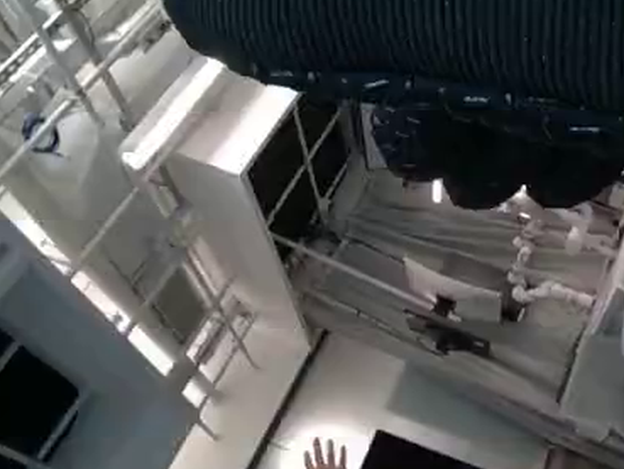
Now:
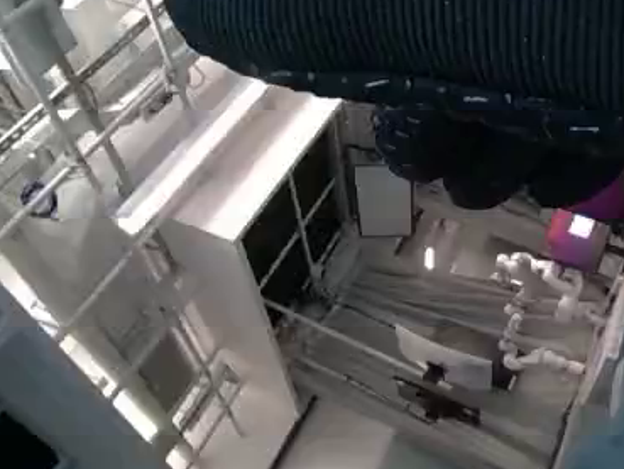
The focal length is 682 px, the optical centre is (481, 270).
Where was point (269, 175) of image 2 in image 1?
[273, 107]
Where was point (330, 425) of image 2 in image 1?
[342, 358]
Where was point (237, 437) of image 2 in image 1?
[251, 370]
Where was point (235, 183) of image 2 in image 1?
[239, 116]
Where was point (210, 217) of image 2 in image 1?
[215, 151]
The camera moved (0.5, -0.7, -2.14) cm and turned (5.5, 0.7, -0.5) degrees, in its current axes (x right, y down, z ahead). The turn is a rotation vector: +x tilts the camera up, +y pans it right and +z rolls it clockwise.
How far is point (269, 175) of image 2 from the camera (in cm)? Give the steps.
Same point in image 1: (273, 107)
Lens distortion: small
With the camera's turn undone = (273, 107) rotated by (-5.5, -0.7, 0.5) degrees = (269, 173)
Shift in y = 173 − 175 = -2 px, too small to triangulate
Estimated depth ≈ 344.4 cm
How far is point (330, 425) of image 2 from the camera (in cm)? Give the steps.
Same point in image 1: (342, 358)
Lens distortion: small
With the camera's turn undone = (342, 358) rotated by (-5.5, -0.7, 0.5) degrees = (330, 425)
Shift in x = 330 − 330 = 0 px, too small to triangulate
Estimated depth ≈ 479.3 cm
